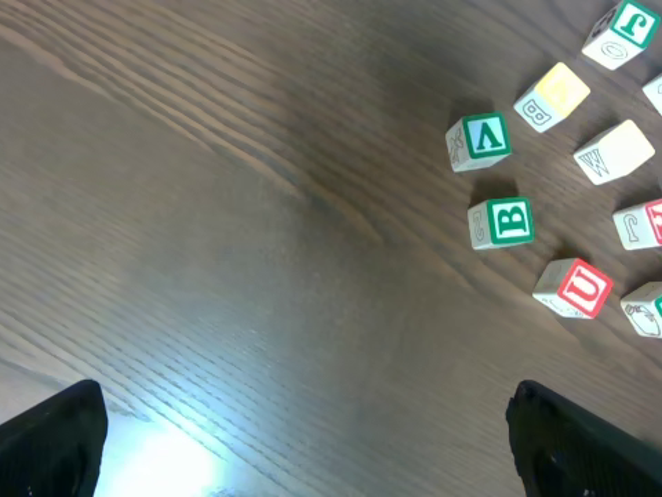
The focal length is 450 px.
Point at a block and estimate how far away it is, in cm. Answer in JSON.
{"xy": [556, 94], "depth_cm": 30.7}
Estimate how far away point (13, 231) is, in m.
0.306
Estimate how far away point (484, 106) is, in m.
0.336
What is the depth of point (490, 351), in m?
0.316
